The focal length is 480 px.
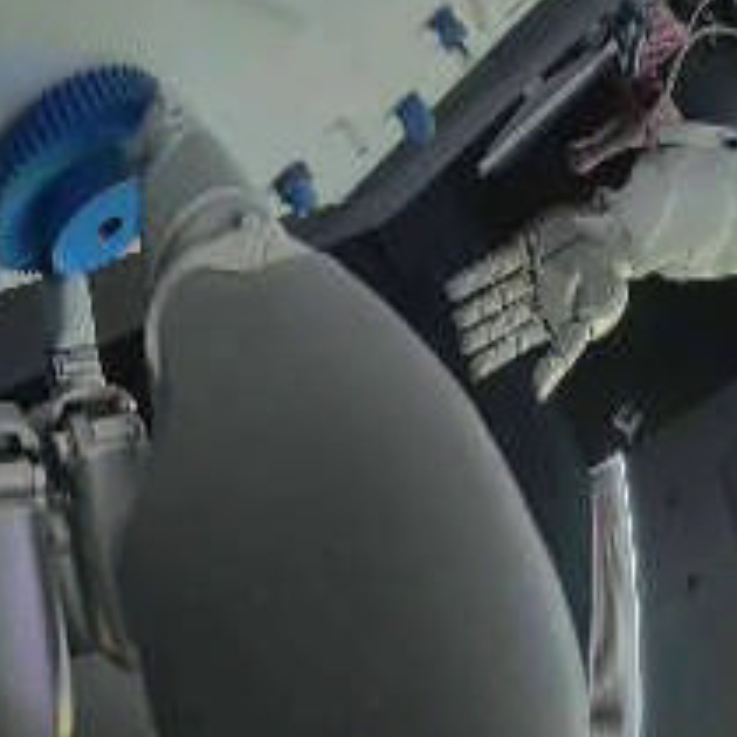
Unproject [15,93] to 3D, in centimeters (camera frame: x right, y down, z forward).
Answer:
(-7.1, -4.9, 7.4)

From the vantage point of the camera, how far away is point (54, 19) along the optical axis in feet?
0.223

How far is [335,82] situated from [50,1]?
147 millimetres

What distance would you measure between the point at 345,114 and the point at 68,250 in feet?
0.567

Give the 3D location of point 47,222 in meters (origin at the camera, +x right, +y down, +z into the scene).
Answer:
(-0.077, -0.030, 0.095)

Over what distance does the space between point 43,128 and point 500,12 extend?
0.821ft

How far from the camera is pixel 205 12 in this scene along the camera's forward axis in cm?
10.2

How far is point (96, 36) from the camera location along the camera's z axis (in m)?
0.081

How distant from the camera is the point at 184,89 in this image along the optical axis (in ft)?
0.400

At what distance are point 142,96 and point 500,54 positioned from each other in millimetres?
351

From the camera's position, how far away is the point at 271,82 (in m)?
0.158

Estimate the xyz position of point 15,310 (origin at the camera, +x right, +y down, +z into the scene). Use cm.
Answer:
(-13.8, -1.9, 15.1)

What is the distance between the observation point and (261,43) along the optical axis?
0.133 m

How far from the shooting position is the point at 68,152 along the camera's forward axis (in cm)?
8.8

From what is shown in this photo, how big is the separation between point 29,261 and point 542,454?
7.571 ft

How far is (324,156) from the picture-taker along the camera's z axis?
270 mm

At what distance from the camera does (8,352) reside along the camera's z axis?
0.578ft

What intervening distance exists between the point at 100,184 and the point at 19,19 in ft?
0.128
